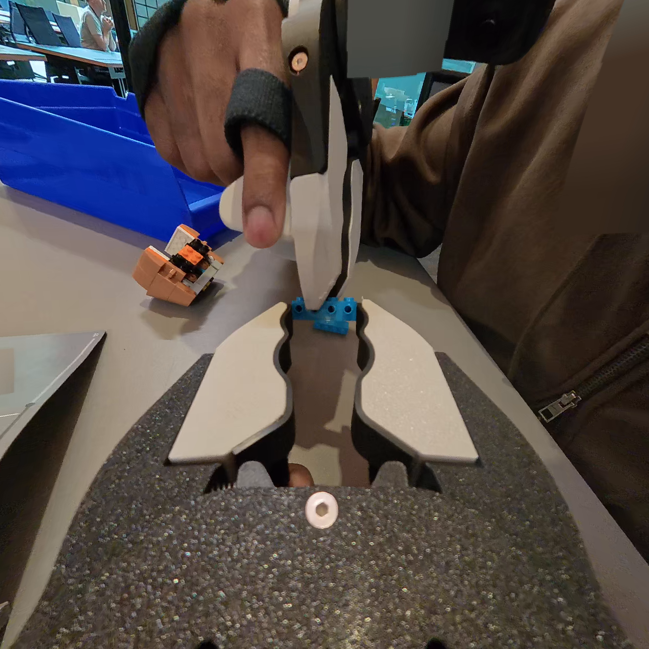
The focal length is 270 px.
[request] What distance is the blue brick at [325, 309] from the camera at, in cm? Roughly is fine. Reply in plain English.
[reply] 13 cm or so.
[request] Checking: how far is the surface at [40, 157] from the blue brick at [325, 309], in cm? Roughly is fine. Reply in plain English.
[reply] It's about 39 cm.
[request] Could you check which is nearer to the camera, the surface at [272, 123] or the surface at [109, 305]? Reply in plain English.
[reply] The surface at [272, 123] is in front.
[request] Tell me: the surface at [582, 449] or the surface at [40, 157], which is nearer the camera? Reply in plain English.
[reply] The closer one is the surface at [582, 449].
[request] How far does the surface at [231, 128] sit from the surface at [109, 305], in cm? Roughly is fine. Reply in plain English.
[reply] About 20 cm apart.
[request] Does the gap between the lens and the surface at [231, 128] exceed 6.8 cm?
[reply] Yep
